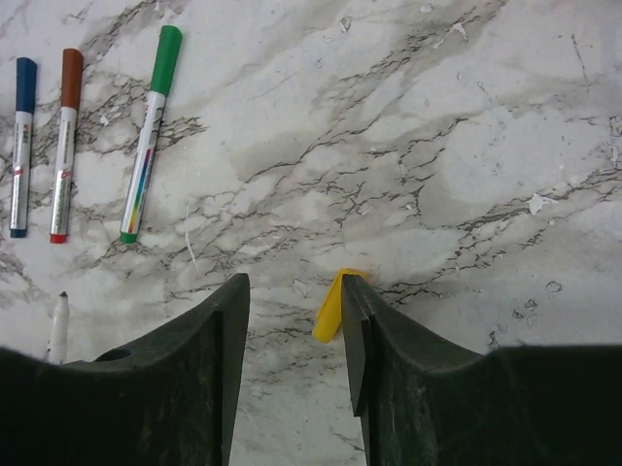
Operator: If the green-ended pen at column 169, row 44 and the blue-ended pen at column 26, row 67 were packed in a box in reverse order from how the photo shows them, which side would the blue-ended pen at column 26, row 67 be on, right or left?
Robot: right
Operator: From the camera's view, which of the two is not the rightmost: the green-ended pen at column 169, row 44 or the yellow cap at column 328, row 315?
Robot: the green-ended pen
Operator: If a vertical line is drawn on the image halfway between the yellow cap at column 328, row 315 and the red-ended pen at column 72, row 57, is the yellow cap at column 328, row 315 to its left or right?
Robot: right
